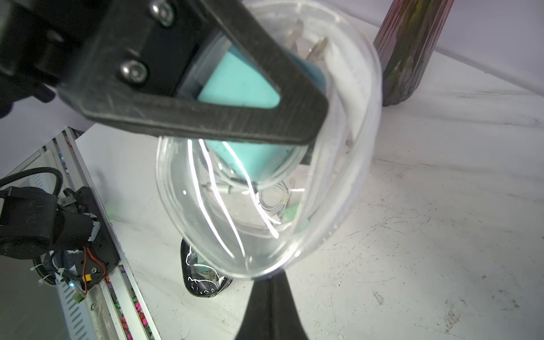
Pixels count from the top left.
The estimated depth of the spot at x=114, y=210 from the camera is 39.7 cm.
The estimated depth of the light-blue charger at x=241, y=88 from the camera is 6.7 cm.
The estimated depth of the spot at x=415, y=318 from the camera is 25.2 cm.
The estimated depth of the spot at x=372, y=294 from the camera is 27.0 cm.
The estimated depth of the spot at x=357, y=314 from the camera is 26.5 cm.
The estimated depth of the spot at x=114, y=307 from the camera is 32.8 cm.
